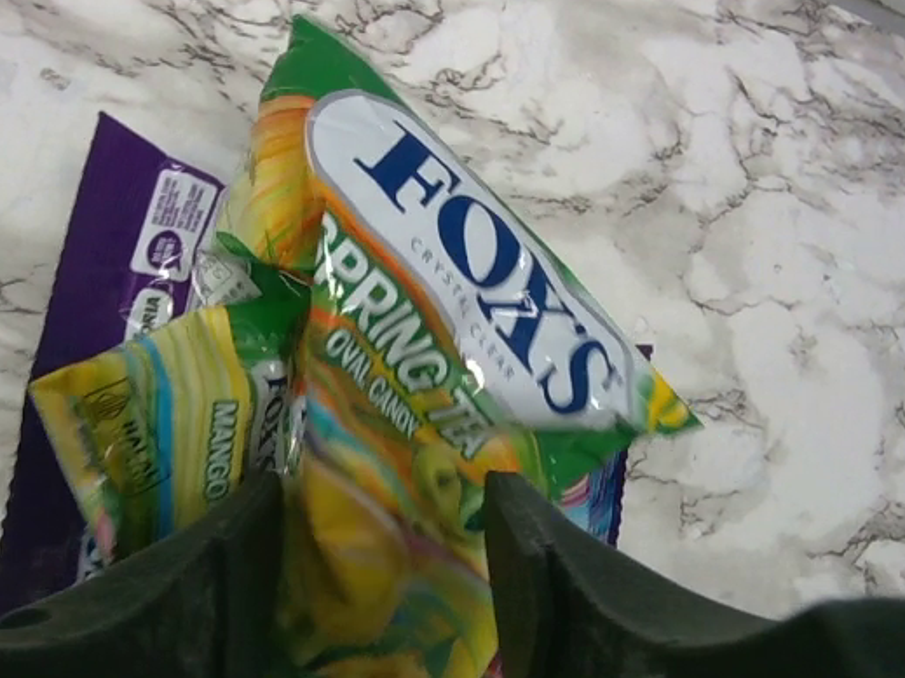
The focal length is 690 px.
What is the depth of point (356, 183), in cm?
13.2
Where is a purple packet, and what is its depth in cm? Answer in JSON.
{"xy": [145, 208], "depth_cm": 17.7}
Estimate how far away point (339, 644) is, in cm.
13.2
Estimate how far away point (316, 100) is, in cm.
13.9
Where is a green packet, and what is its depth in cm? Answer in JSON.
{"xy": [157, 422], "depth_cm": 12.6}
